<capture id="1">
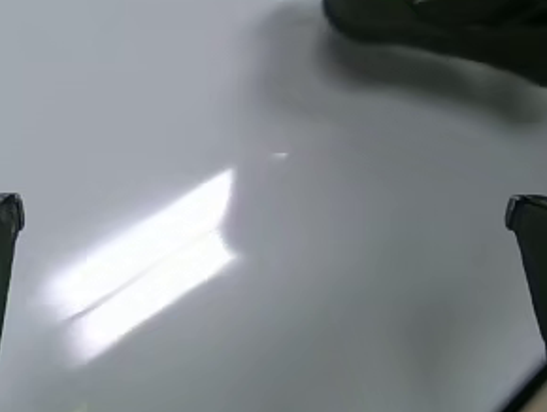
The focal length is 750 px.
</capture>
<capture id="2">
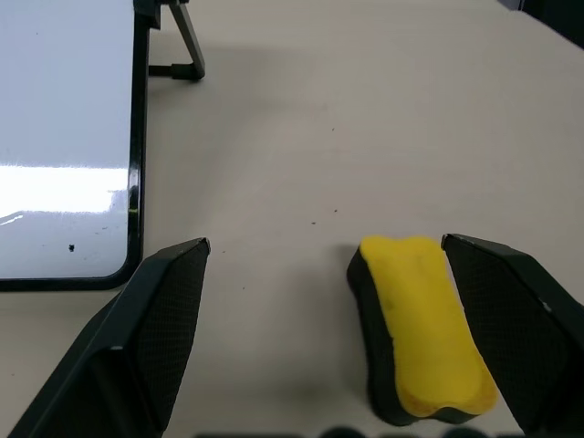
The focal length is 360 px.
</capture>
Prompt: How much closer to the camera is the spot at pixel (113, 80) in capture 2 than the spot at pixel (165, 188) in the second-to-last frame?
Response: 0.025 meters

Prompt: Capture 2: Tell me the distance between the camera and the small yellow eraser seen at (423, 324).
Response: 0.127 meters

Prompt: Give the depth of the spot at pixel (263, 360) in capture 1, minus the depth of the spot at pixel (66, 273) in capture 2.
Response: 0.030 meters

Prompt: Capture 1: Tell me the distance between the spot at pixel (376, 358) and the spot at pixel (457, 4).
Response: 0.079 meters

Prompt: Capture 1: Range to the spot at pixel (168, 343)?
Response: 0.158 meters

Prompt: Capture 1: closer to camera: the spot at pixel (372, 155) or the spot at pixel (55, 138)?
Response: the spot at pixel (55, 138)

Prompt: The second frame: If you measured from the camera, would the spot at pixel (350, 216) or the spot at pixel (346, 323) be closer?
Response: the spot at pixel (346, 323)

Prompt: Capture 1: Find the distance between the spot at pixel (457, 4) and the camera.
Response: 0.157 meters

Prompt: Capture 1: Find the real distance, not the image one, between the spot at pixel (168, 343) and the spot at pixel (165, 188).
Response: 0.036 meters

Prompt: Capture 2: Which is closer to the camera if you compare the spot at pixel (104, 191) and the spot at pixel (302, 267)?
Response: the spot at pixel (104, 191)

